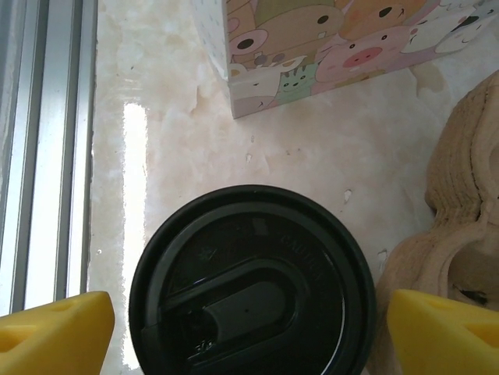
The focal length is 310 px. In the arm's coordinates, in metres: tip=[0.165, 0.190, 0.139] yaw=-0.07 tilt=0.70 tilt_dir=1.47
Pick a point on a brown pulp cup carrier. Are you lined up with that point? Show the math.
Brown pulp cup carrier: at (449, 261)
Going straight down, the gripper lands at: (245, 285)
Offset right in the image ≈ 0.097 m
Offset up in the image ≈ 0.014 m
Image right, in the arm's axes = (cos(yaw), sin(yaw)) = (cos(-0.07), sin(-0.07)) = (0.998, -0.070)
Image up, in the arm's axes = (-sin(yaw), cos(yaw)) = (0.070, 0.998)
Move = offset right · image right + offset up · image up = 0.097 · (0.998, -0.070) + 0.014 · (0.070, 0.998) = (0.098, 0.007) m
Goal = tip + move = (0.165, 0.190) + (0.098, 0.007) = (0.263, 0.197) m
Length of the move = √(0.098² + 0.007²) = 0.098 m
Lined up (within 0.02 m)? 0.098 ≥ 0.02, so no
